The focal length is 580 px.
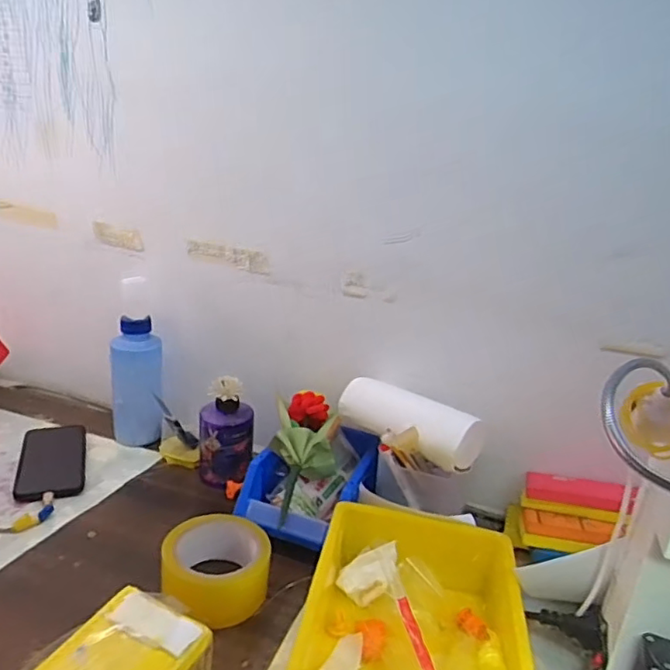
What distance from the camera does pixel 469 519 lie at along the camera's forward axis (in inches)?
22.96

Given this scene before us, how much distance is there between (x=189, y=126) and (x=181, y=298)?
0.229 m

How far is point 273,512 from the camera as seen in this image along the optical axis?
0.611 metres

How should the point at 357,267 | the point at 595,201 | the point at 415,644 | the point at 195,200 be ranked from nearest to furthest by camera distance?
the point at 415,644
the point at 595,201
the point at 357,267
the point at 195,200

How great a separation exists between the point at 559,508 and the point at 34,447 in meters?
0.647

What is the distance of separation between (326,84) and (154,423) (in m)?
0.491

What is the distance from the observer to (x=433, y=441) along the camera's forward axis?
23.62 inches

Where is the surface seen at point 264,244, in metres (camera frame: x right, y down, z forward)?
(-0.091, -0.115, 0.738)

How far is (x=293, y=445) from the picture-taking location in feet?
2.144

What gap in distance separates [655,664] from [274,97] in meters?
0.658

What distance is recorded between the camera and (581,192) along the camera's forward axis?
651mm

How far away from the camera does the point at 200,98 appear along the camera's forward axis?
0.731m

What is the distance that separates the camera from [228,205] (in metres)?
0.756

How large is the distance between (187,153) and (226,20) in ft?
0.546

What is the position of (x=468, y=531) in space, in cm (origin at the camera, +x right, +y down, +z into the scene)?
(13.0, 19.1, 56.0)

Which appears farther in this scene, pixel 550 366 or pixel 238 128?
pixel 238 128

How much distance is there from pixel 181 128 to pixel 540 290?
0.493 m

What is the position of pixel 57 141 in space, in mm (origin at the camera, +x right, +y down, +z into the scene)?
(-385, -269, 803)

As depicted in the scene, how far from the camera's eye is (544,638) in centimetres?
54.1

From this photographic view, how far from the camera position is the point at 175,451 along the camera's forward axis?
77.3 cm

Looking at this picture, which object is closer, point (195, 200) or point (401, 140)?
point (401, 140)

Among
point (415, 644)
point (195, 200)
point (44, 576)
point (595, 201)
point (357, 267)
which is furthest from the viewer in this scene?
point (195, 200)
